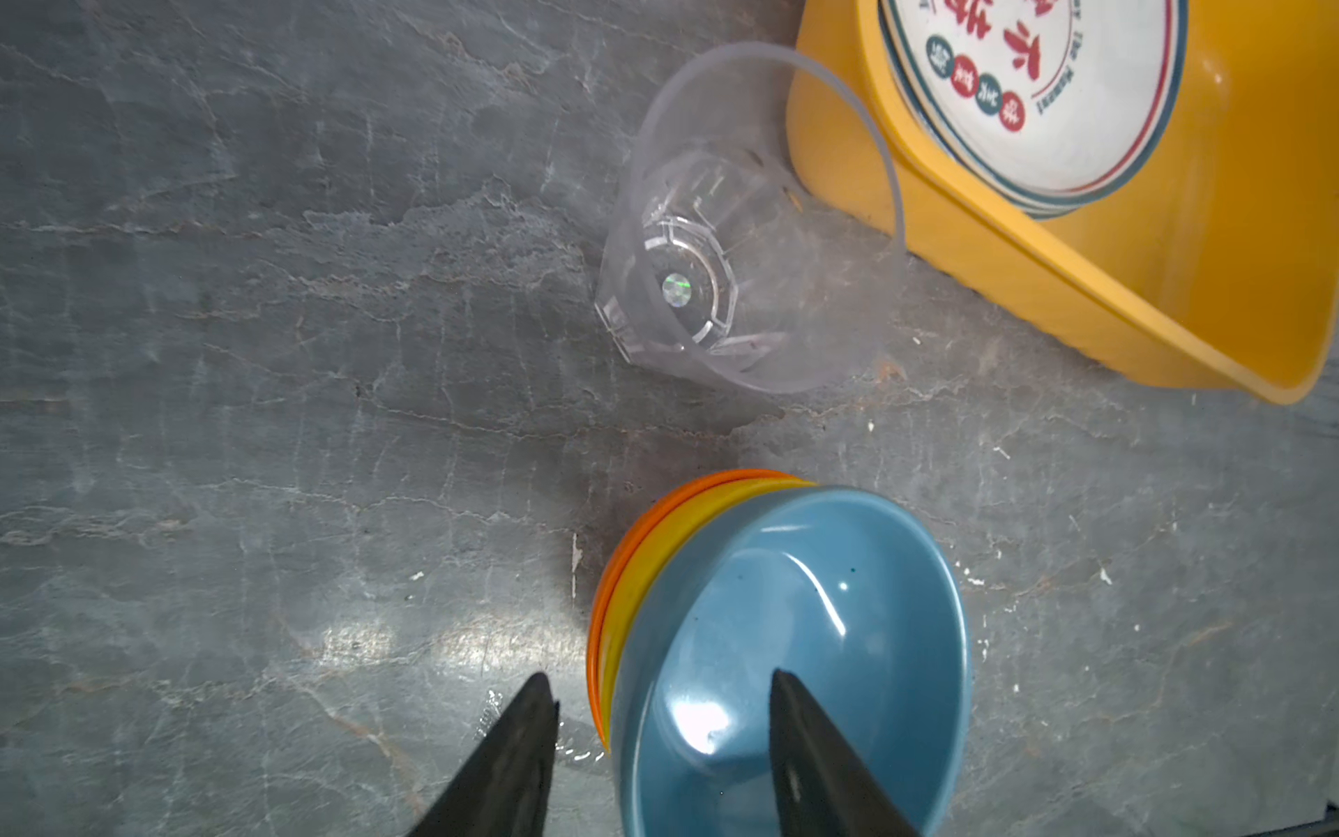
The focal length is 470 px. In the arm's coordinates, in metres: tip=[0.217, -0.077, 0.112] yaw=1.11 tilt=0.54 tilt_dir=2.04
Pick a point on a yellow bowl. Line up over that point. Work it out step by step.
Yellow bowl: pixel (699, 510)
Where the gripper would land: (618, 625)
Error right in the picture ≈ 0.029 m
Error up in the picture ≈ 0.025 m
Picture right, in the arm's axes = (cos(yaw), sin(yaw)) = (cos(1.11), sin(1.11)) = (0.445, 0.896)
Picture up, in the arm's axes = (-sin(yaw), cos(yaw)) = (-0.896, 0.445)
Move = error right * picture right + error up * picture up = 0.029 * (0.445, 0.896) + 0.025 * (-0.896, 0.445) = (-0.009, 0.037) m
New position = tip + move = (0.217, -0.077) + (-0.009, 0.037) = (0.208, -0.040) m
Length of the move = sqrt((-0.009)^2 + 0.037^2) = 0.038 m
Already lined up (within 0.02 m)? 0.038 >= 0.02, so no
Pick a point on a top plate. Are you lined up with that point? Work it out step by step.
Top plate: pixel (1048, 82)
Where the gripper would land: (618, 625)
Error right in the picture ≈ 0.240 m
Error up in the picture ≈ 0.209 m
Picture right, in the arm's axes = (cos(yaw), sin(yaw)) = (cos(1.11), sin(1.11)) = (0.445, 0.896)
Picture up, in the arm's axes = (-sin(yaw), cos(yaw)) = (-0.896, 0.445)
Move = error right * picture right + error up * picture up = 0.240 * (0.445, 0.896) + 0.209 * (-0.896, 0.445) = (-0.080, 0.308) m
New position = tip + move = (0.217, -0.077) + (-0.080, 0.308) = (0.137, 0.231) m
Length of the move = sqrt((-0.080)^2 + 0.308^2) = 0.318 m
Lined up (within 0.02 m)? 0.318 >= 0.02, so no
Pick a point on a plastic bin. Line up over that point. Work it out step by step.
Plastic bin: pixel (1183, 280)
Where the gripper would land: (618, 625)
Error right in the picture ≈ 0.415 m
Error up in the picture ≈ 0.133 m
Picture right, in the arm's axes = (cos(yaw), sin(yaw)) = (cos(1.11), sin(1.11)) = (0.445, 0.896)
Picture up, in the arm's axes = (-sin(yaw), cos(yaw)) = (-0.896, 0.445)
Move = error right * picture right + error up * picture up = 0.415 * (0.445, 0.896) + 0.133 * (-0.896, 0.445) = (0.066, 0.431) m
New position = tip + move = (0.217, -0.077) + (0.066, 0.431) = (0.283, 0.354) m
Length of the move = sqrt(0.066^2 + 0.431^2) = 0.436 m
Already lined up (within 0.02 m)? 0.436 >= 0.02, so no
